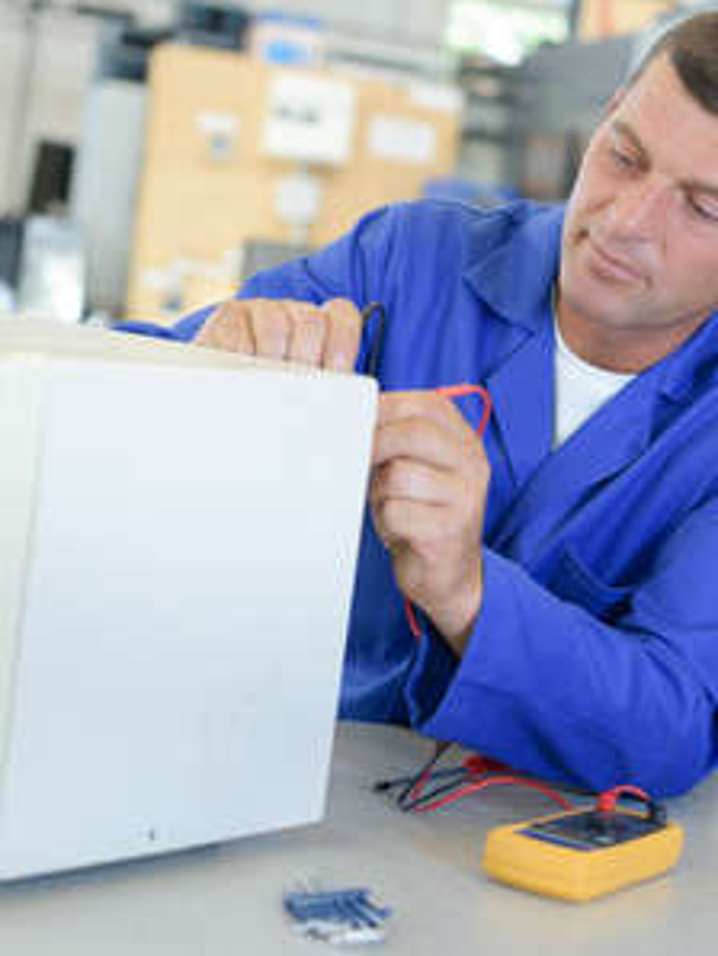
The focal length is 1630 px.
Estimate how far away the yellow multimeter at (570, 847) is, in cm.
80.0
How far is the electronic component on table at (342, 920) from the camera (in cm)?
70.7
